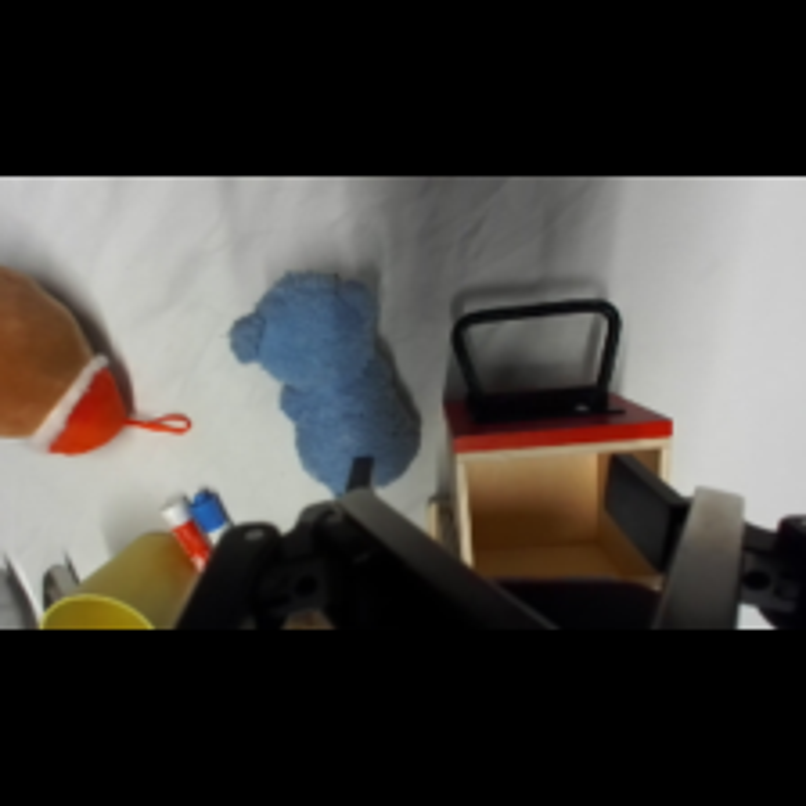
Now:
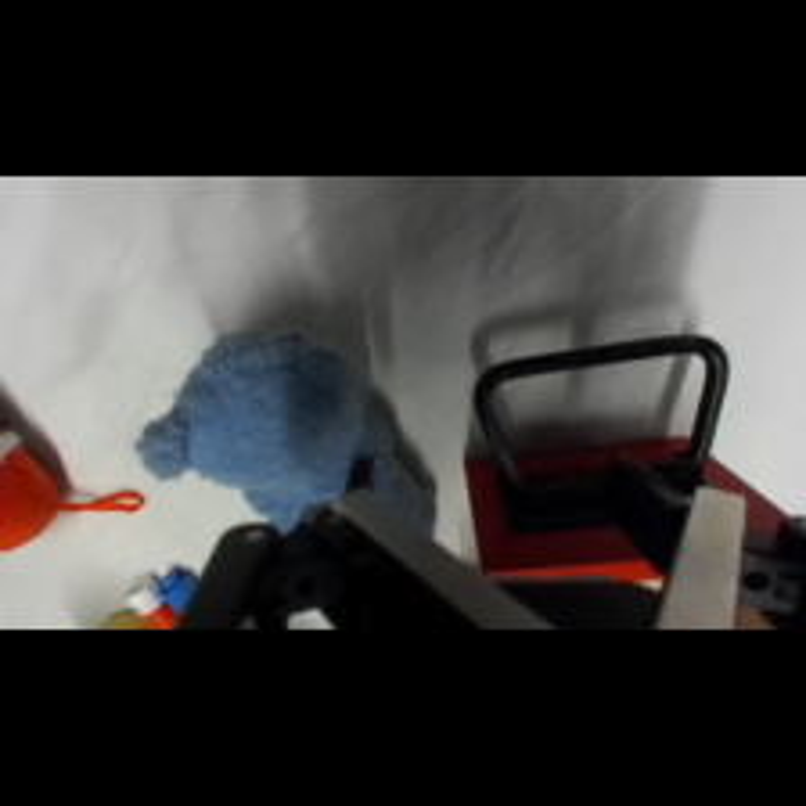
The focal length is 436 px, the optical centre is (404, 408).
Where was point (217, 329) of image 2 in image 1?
[271, 285]
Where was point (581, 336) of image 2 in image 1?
[528, 305]
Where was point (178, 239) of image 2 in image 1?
[254, 219]
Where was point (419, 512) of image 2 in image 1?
[409, 428]
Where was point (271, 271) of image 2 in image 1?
[316, 246]
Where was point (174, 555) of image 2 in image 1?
[205, 478]
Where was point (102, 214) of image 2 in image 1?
[204, 199]
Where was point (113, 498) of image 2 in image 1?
[166, 419]
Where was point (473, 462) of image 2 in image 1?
[450, 401]
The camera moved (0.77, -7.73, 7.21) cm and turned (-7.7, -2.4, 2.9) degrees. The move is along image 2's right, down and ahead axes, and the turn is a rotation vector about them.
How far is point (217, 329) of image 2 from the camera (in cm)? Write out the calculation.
Same point in image 1: (271, 285)
Lens distortion: small
With the camera's turn undone = (271, 285) rotated by (7.7, 2.4, -2.9) degrees = (277, 228)
Disparity in y = 228 - 329 = -101 px
Pixels from centre = 228 - 408 = -180 px
Depth = (focal length × move down - pixels from centre × move ahead) / disparity = (436 × (-7.73) - (-180) × 7.21) / (-101) = (-3370.28 - (-1297.8)) / (-101) = -2072.48 / (-101) = 20.5 cm
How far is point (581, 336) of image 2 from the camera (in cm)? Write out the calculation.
Same point in image 1: (528, 305)
Lens distortion: small
With the camera's turn undone = (528, 305) rotated by (7.7, 2.4, -2.9) degrees = (547, 232)
Disparity in y = 232 - 336 = -104 px
Pixels from centre = 232 - 408 = -176 px
Depth = (focal length × move down - pixels from centre × move ahead) / disparity = (436 × (-7.73) - (-176) × 7.21) / (-104) = (-3370.28 - (-1268.96)) / (-104) = -2101.32 / (-104) = 20.2 cm
